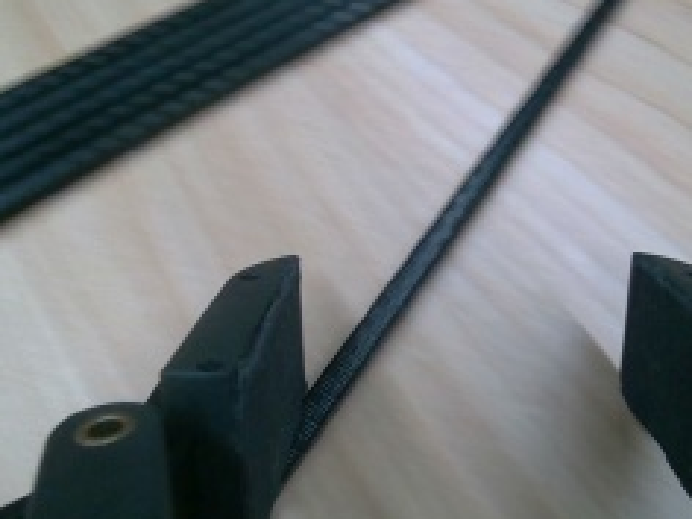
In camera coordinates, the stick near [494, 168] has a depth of 12.6 centimetres.
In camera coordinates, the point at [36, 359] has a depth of 11.6 centimetres.
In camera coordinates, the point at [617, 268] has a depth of 11.4 centimetres.
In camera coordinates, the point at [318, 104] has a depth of 13.7 centimetres.
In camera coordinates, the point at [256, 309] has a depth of 7.9 centimetres.
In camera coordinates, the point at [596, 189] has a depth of 12.2 centimetres.
